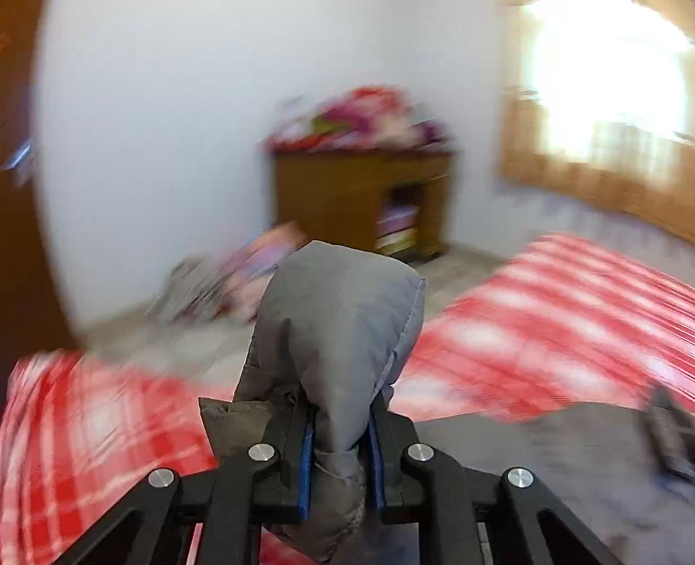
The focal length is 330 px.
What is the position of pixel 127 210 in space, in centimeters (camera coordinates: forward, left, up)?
(115.6, 92.3, 31.7)

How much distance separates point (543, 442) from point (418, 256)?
184.7cm

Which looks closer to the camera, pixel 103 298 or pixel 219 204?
pixel 103 298

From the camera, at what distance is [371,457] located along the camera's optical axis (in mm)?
77

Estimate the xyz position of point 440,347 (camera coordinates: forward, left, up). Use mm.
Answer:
(421, -123, -85)

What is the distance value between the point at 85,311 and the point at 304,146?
1251 mm

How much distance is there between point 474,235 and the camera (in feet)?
6.774

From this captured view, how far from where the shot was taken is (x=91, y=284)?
44.69 inches

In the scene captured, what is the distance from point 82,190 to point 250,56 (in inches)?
37.61

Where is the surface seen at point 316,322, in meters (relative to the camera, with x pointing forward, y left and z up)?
(0.097, 0.009, -0.012)

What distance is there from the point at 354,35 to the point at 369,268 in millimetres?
2081

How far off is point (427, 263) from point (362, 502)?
2.067m

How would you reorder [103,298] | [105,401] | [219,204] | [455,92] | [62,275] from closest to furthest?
[105,401]
[62,275]
[103,298]
[219,204]
[455,92]

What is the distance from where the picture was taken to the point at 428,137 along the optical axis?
180.7 cm

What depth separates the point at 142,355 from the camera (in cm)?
115.5

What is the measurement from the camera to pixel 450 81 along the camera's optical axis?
1.808 metres

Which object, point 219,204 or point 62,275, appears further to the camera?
point 219,204

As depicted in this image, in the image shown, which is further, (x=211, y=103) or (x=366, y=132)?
(x=366, y=132)

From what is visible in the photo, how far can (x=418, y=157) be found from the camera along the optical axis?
1.658 m

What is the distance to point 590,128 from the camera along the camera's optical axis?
1306mm

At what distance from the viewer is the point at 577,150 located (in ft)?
4.614

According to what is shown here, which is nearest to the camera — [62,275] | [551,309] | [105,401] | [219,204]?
[105,401]

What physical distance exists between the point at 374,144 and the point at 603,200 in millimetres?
1288
